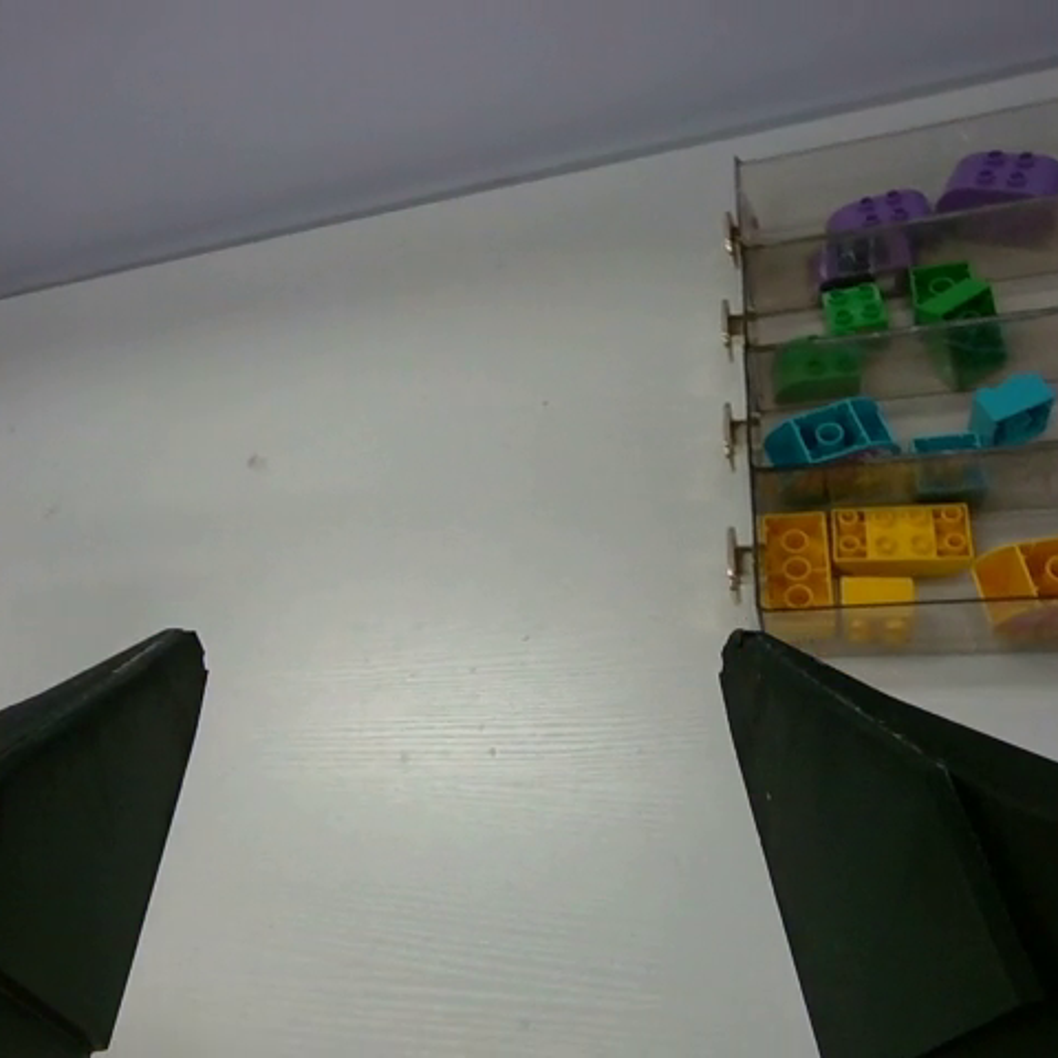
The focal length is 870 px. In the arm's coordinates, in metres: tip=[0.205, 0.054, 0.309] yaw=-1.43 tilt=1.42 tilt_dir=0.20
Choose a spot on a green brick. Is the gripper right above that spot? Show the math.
Green brick: at (814, 373)
Going straight down, the gripper lands at: (696, 904)
Gap right in the picture ≈ 0.105 m
Gap up in the picture ≈ 0.264 m
Picture right, in the arm's axes = (cos(yaw), sin(yaw)) = (cos(-1.43), sin(-1.43)) = (0.140, -0.990)
Picture up, in the arm's axes = (-sin(yaw), cos(yaw)) = (0.990, 0.140)
Move = gap right · picture right + gap up · picture up = 0.105 · (0.140, -0.990) + 0.264 · (0.990, 0.140) = (0.276, -0.067) m
Goal = tip + move = (0.205, 0.054) + (0.276, -0.067) = (0.481, -0.013) m
Length of the move = √(0.276² + (-0.067)²) = 0.284 m
Lined up (within 0.02 m)? 0.284 ≥ 0.02, so no
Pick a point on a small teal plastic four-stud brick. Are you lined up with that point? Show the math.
Small teal plastic four-stud brick: at (1010, 413)
Going straight down, the gripper lands at: (696, 904)
Gap right in the picture ≈ 0.189 m
Gap up in the picture ≈ 0.214 m
Picture right, in the arm's axes = (cos(yaw), sin(yaw)) = (cos(-1.43), sin(-1.43)) = (0.140, -0.990)
Picture up, in the arm's axes = (-sin(yaw), cos(yaw)) = (0.990, 0.140)
Move = gap right · picture right + gap up · picture up = 0.189 · (0.140, -0.990) + 0.214 · (0.990, 0.140) = (0.238, -0.157) m
Goal = tip + move = (0.205, 0.054) + (0.238, -0.157) = (0.443, -0.103) m
Length of the move = √(0.238² + (-0.157)²) = 0.285 m
Lined up (within 0.02 m)? 0.285 ≥ 0.02, so no
